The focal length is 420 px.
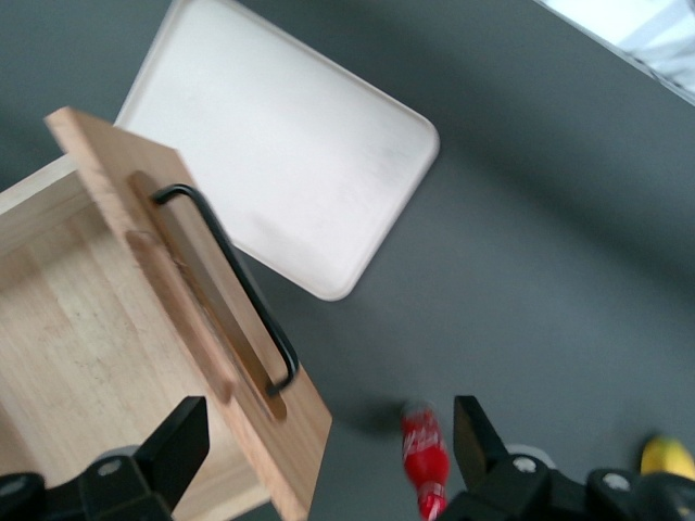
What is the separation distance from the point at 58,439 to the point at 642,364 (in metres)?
0.674

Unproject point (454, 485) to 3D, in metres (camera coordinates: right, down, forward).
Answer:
(0.144, 0.319, 0.589)

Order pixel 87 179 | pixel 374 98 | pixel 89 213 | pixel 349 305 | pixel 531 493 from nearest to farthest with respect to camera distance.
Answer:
pixel 531 493, pixel 87 179, pixel 89 213, pixel 374 98, pixel 349 305

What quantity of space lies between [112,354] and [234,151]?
0.301m

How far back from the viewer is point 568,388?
56.1cm

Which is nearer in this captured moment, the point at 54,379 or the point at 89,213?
the point at 89,213

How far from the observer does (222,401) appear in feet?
0.829

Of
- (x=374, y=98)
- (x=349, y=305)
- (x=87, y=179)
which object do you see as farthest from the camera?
(x=349, y=305)

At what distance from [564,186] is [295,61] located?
1.235 ft

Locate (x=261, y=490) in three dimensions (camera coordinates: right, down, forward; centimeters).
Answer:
(-6.6, 16.5, 29.9)

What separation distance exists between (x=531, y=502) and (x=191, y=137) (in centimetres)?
57.4

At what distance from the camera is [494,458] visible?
0.338 ft

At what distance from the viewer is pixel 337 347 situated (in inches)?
22.68

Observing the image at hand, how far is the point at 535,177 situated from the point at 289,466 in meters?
0.444

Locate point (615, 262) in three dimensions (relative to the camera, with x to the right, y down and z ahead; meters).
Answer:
(0.339, 0.002, 0.536)

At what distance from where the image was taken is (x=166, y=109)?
551mm

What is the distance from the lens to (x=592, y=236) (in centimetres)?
53.4

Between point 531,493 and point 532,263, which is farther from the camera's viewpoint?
point 532,263

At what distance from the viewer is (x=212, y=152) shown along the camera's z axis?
55.4 cm

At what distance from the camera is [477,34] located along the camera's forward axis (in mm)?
513

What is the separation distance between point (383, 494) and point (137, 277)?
1.530 feet

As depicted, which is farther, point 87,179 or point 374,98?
point 374,98

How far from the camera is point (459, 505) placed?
0.247ft
